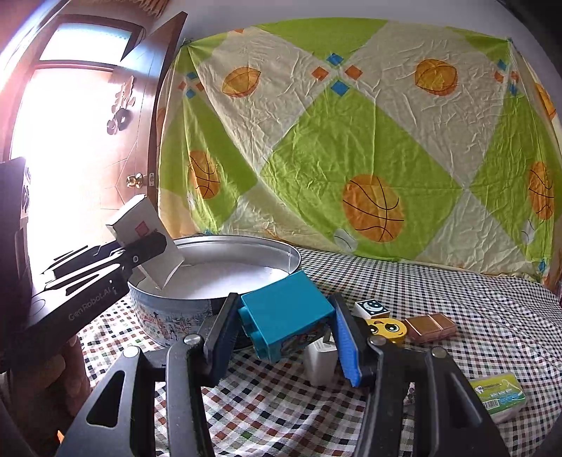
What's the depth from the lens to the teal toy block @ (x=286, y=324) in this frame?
Around 9.4 cm.
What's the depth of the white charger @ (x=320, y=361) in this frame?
Around 15.5 cm.
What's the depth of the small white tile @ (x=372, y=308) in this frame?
Around 24.2 cm.
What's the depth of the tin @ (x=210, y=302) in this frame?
Around 18.1 cm.
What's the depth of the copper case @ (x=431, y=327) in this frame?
Around 21.0 cm.
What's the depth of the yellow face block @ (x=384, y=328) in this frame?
Around 20.1 cm.
